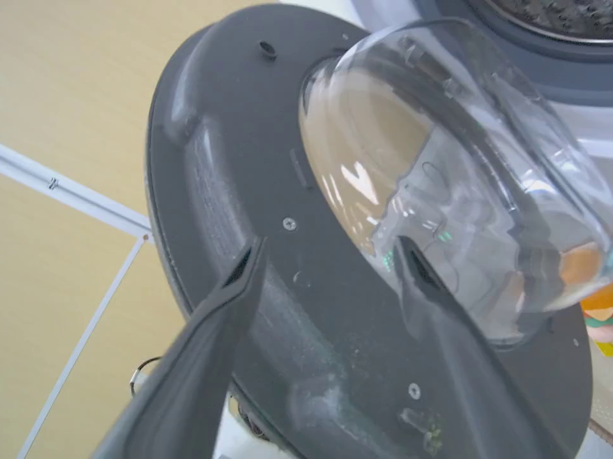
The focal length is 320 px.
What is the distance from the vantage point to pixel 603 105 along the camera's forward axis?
322mm

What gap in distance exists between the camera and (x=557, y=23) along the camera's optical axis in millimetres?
324

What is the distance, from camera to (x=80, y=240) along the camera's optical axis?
0.982m

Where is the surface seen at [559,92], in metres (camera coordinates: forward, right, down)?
(0.353, 0.304, -0.165)

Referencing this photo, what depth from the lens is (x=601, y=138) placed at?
34.3 cm

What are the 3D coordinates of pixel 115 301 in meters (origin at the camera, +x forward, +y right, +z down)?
(0.948, -0.562, 0.213)

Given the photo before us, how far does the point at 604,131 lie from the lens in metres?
0.336

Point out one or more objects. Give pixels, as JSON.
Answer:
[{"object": "clear glass bowl", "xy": [459, 179]}]

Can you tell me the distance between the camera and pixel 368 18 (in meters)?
0.404

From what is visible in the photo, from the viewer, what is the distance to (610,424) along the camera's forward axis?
42.0 centimetres

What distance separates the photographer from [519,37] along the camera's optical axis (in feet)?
1.187
